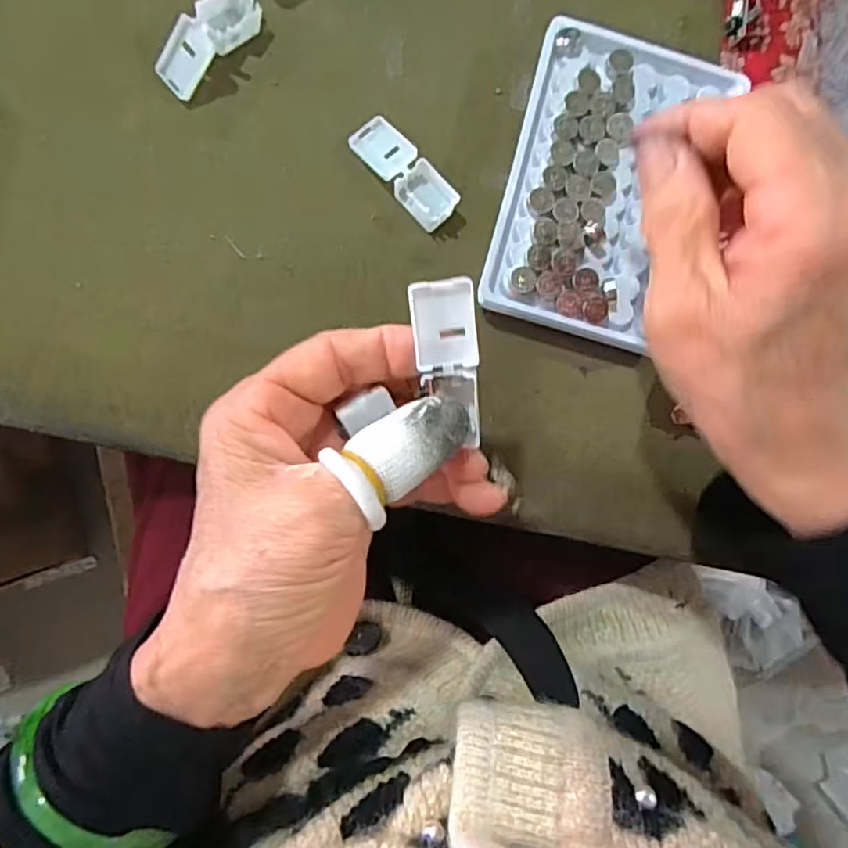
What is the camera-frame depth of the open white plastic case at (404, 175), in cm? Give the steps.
Edge pixels: (362, 125), (448, 220)
Actual size across the view: about 5.7 cm
Size in pixels = sqrt((448 - 362)^2 + (220 - 125)^2) = 128 px
Focal length: about 610 px
Distance from the camera = focal length * actual size / size in pixels = 610 * 5.7 / 128 = 27.2 cm
